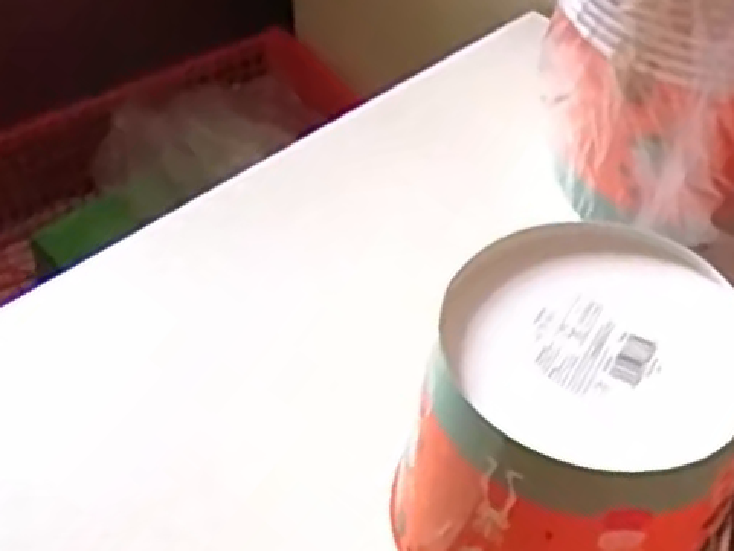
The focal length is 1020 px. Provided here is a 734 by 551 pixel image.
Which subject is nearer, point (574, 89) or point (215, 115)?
point (574, 89)

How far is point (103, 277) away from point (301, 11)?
670 millimetres

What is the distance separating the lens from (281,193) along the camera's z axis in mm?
705

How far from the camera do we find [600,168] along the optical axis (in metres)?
0.621

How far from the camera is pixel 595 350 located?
1.379 ft

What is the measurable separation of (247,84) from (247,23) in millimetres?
69

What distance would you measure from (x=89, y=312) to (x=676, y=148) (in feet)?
1.185

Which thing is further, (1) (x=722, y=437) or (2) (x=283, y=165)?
(2) (x=283, y=165)

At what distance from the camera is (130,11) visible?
105.7 cm

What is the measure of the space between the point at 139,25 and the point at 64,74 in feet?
0.330

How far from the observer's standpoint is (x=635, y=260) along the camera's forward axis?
0.452m

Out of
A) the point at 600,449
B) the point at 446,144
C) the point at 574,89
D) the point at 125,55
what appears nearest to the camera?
the point at 600,449

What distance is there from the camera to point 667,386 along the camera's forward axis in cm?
40.4

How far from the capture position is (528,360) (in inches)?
16.35

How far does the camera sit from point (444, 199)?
78.4cm

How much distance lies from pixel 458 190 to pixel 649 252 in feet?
1.124

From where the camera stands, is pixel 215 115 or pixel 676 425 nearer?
pixel 676 425

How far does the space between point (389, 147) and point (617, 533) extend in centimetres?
42.3

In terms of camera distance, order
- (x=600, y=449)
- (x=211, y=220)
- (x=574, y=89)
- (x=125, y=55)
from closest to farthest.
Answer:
(x=600, y=449) < (x=574, y=89) < (x=211, y=220) < (x=125, y=55)

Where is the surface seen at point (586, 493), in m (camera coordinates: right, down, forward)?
(0.082, 0.081, 0.377)

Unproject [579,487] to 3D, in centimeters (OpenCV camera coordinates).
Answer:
(7.9, 7.9, 37.7)

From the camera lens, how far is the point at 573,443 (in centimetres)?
37.8

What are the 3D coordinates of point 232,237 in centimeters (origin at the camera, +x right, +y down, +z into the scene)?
(-9.1, -2.6, 69.1)
